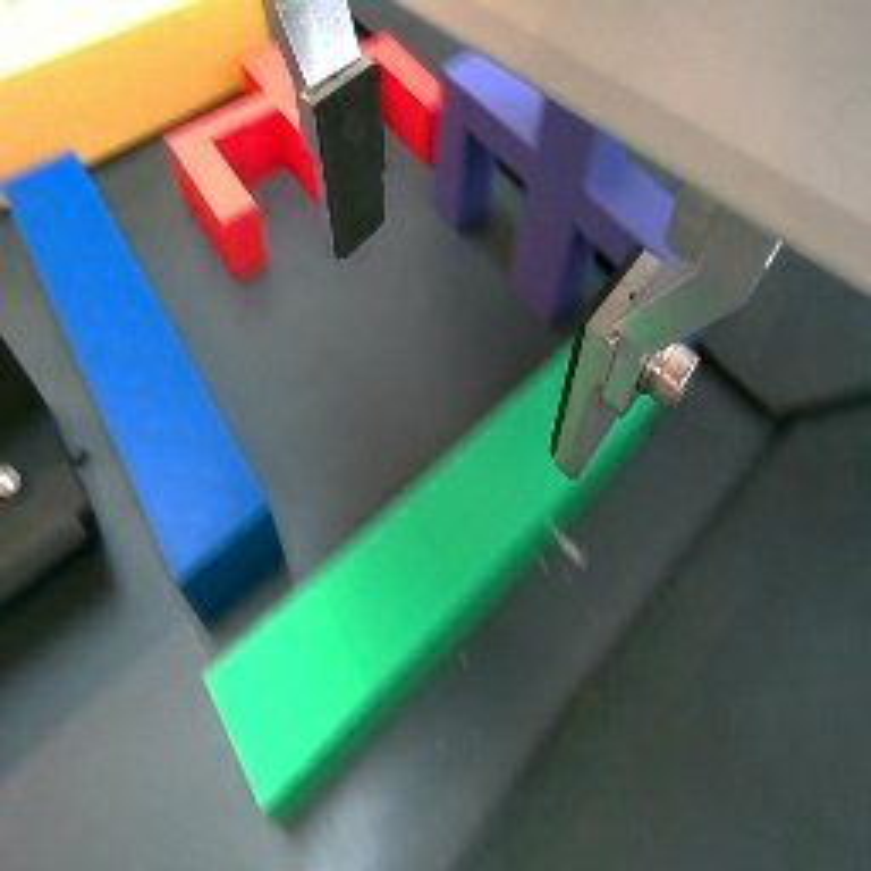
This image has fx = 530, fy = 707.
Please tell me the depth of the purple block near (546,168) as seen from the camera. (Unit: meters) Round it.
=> The camera is 0.25 m from the purple block near (546,168).
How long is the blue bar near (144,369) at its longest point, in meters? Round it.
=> I'd put the blue bar near (144,369) at 0.20 m.
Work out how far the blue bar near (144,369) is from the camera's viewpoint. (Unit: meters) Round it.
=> Approximately 0.22 m.
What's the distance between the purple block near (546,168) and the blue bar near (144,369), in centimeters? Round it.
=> I'd say 19 cm.
